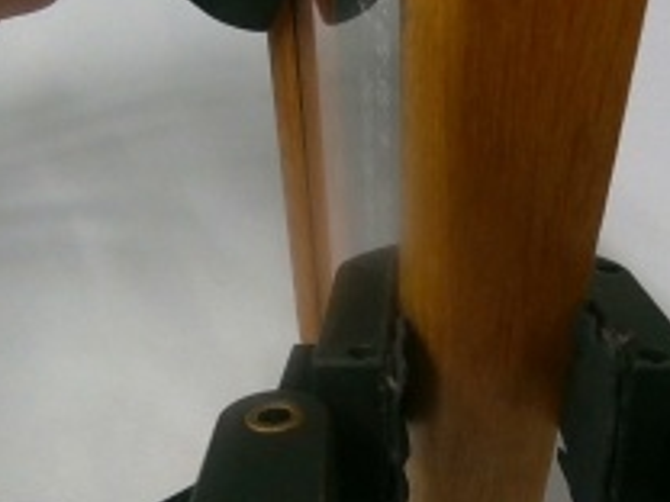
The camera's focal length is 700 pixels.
Of the spot at column 639, row 416 and the spot at column 613, row 210, the shallower in depth is the spot at column 639, row 416.
Of the spot at column 262, row 204 and the spot at column 478, row 313, the shallower in depth is the spot at column 478, row 313.
Of the spot at column 562, row 371 and the spot at column 117, row 429, the shallower in depth is the spot at column 562, row 371.
The distance from the camera to the spot at column 565, row 37 comes out to 2.6 inches.
As the crow flies, the spot at column 478, row 313 to the spot at column 562, row 371 is 0.6 inches.
The spot at column 262, row 204 and the spot at column 613, row 210 sit about 5.8 inches from each other.
The spot at column 639, row 416 and the spot at column 117, row 429 sit about 8.3 inches from each other.
